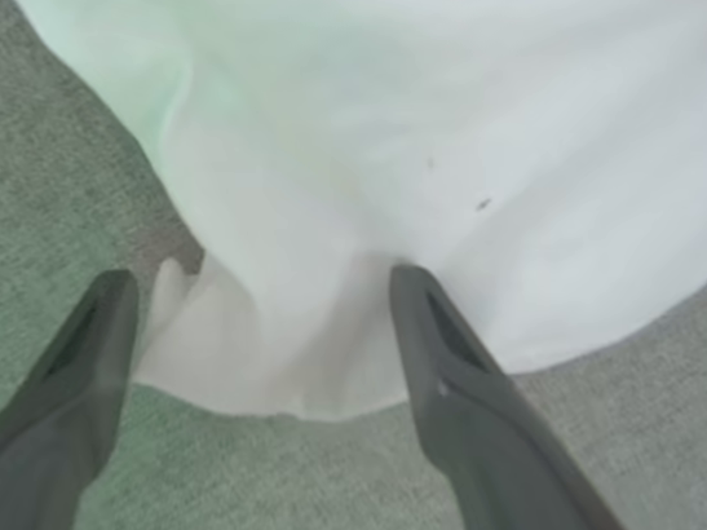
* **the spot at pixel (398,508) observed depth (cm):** 14
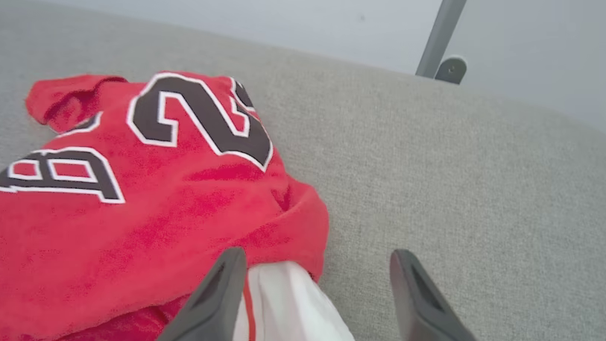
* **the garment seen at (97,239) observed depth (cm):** 18
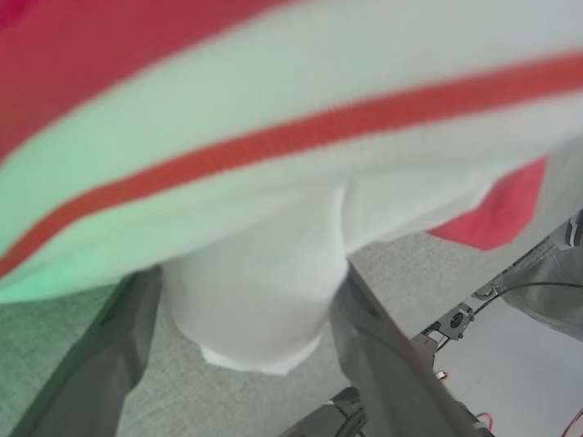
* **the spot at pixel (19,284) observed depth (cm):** 7
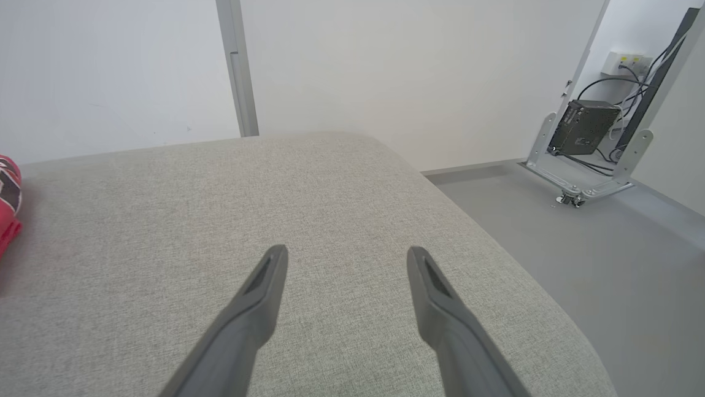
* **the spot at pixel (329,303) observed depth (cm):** 22
